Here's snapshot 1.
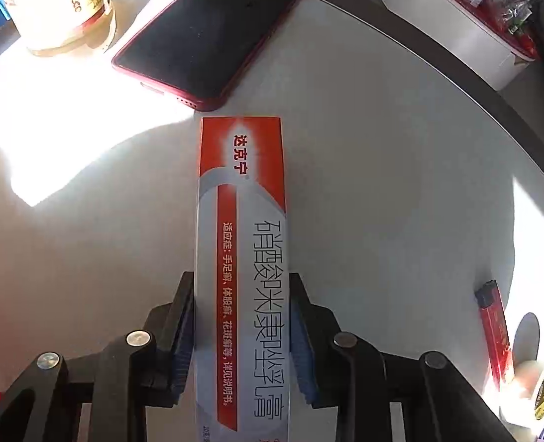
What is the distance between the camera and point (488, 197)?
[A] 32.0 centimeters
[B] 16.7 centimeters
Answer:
B
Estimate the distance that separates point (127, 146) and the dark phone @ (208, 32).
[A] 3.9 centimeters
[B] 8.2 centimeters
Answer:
B
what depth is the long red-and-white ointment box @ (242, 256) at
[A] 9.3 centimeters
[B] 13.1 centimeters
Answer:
A
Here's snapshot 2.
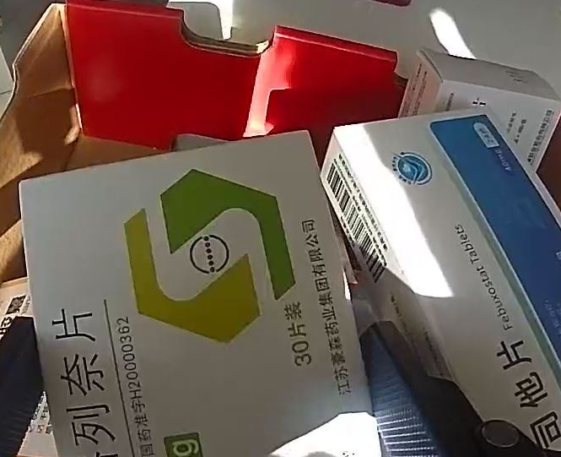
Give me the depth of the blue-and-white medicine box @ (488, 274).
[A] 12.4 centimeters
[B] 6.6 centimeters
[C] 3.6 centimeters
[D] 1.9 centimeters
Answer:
A
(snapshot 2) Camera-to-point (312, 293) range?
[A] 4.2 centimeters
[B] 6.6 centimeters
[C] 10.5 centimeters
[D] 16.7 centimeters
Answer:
C
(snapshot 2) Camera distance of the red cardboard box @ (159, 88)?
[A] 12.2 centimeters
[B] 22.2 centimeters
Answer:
B
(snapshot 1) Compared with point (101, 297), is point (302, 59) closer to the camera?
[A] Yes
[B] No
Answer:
B
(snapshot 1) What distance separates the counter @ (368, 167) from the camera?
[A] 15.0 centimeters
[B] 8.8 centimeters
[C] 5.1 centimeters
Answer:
A
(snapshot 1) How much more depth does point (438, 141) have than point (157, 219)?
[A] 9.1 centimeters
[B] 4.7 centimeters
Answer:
B
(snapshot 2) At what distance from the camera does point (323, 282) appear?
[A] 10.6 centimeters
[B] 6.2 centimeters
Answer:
A
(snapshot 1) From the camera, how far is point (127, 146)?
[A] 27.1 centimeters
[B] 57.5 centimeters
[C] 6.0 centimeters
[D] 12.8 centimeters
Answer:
D
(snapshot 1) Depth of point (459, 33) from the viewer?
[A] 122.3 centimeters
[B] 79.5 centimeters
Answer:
B
